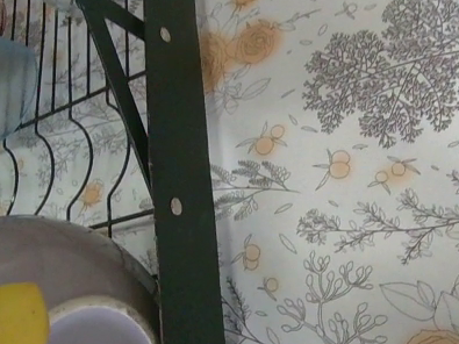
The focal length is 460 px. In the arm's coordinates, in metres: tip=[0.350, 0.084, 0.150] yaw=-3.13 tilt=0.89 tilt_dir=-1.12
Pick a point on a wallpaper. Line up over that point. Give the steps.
Wallpaper: at (416, 12)
Spot straight below the gripper: (406, 293)
Gap right in the image ~ 0.024 m
Gap up in the image ~ 0.141 m
Image right, in the arm's axes = (cos(yaw), sin(yaw)) = (cos(-3.13), sin(-3.13)) = (-1.000, -0.012)
Image up, in the arm's axes = (-sin(yaw), cos(yaw)) = (0.012, -1.000)
Move = gap right * image right + gap up * image up = 0.024 * (-1.000, -0.012) + 0.141 * (0.012, -1.000) = (-0.022, -0.141) m
Target = tip + move = (0.350, 0.084) + (-0.022, -0.141) = (0.328, -0.057) m
Length of the move = sqrt((-0.022)**2 + (-0.141)**2) = 0.143 m
Lined up to begin with (within 0.02 m)? 0.143 >= 0.02, so no
